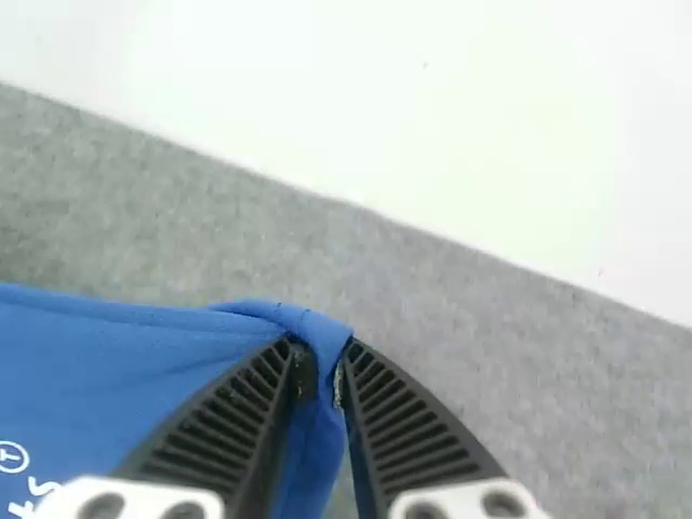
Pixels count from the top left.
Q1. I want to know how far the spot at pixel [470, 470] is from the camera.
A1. 83 millimeters

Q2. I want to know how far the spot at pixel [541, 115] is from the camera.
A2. 340 millimeters

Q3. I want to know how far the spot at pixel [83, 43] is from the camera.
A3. 334 millimeters

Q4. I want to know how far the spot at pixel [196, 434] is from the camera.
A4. 91 millimeters

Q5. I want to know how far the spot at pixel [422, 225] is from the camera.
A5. 406 millimeters

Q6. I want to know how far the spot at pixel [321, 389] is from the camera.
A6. 129 millimeters

